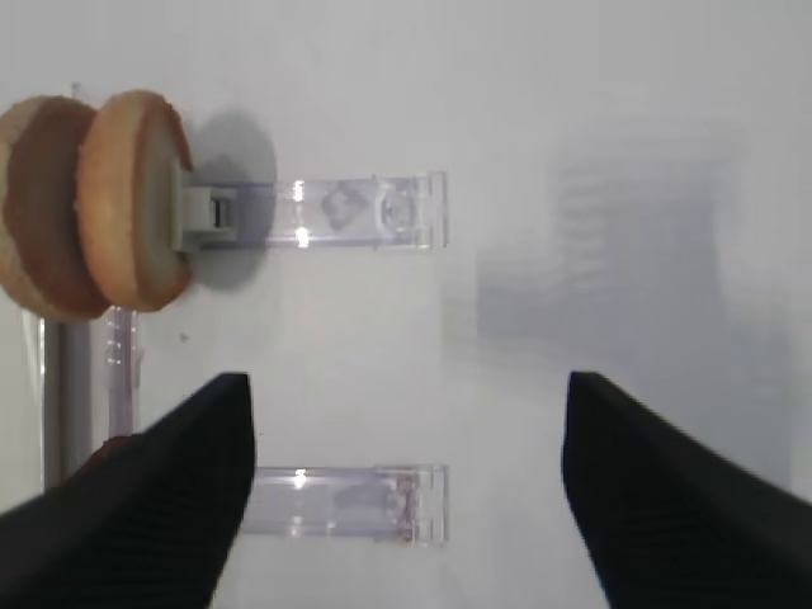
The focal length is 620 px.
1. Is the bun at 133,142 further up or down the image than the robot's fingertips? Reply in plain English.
The bun at 133,142 is further up in the image.
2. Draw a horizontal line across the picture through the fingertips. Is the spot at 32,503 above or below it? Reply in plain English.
The spot at 32,503 appears below the fingertips in the picture.
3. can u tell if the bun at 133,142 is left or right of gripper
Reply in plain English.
To bring the tool in line with the bun at 133,142, nudge it left.
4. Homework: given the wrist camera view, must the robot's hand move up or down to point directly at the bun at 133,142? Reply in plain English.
In the wrist camera frame, the gripper points at the bun at 133,142 by going up.
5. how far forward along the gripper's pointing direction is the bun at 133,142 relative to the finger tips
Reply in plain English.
In the gripper's forward direction, the gap from the tips to the bun at 133,142 measures 13.4cm.
